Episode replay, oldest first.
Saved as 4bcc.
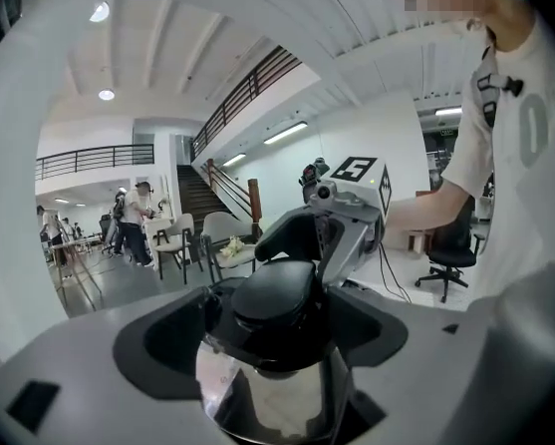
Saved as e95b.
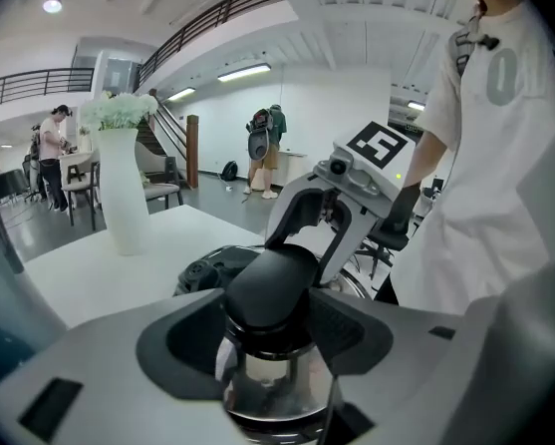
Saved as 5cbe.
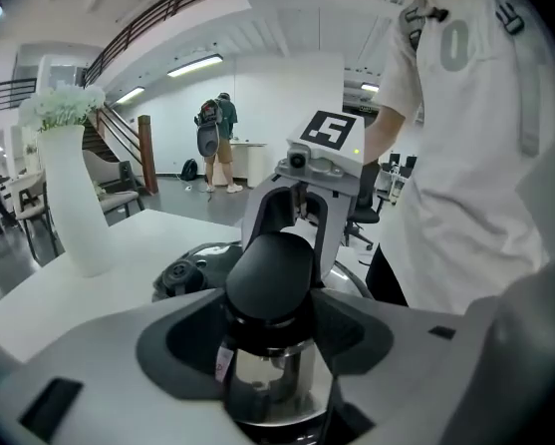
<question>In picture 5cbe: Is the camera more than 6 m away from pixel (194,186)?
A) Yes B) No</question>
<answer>B)</answer>
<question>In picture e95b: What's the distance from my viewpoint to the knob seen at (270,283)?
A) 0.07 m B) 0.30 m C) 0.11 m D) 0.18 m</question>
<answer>C)</answer>
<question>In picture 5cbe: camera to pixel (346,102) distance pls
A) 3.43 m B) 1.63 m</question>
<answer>A)</answer>
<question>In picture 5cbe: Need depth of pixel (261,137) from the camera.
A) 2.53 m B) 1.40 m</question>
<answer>A)</answer>
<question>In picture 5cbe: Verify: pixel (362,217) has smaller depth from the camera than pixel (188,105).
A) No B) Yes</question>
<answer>B)</answer>
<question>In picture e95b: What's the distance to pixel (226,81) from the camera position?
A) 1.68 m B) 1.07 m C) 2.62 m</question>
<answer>C)</answer>
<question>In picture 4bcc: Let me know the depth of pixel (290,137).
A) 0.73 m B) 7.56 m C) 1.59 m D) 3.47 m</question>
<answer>D)</answer>
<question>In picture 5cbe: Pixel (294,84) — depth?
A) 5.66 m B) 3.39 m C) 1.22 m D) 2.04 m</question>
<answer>D)</answer>
